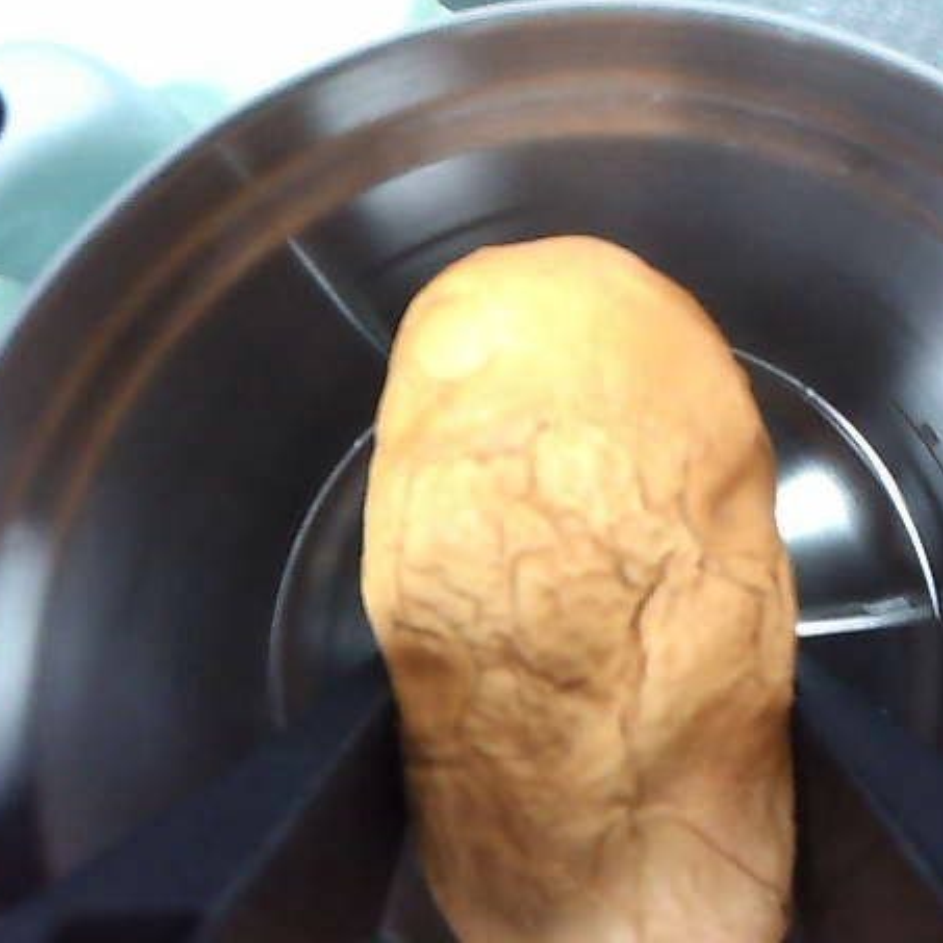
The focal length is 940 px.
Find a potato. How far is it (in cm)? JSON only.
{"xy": [583, 592], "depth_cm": 8.9}
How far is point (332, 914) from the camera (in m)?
0.089
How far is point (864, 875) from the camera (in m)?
0.084
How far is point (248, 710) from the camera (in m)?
0.154
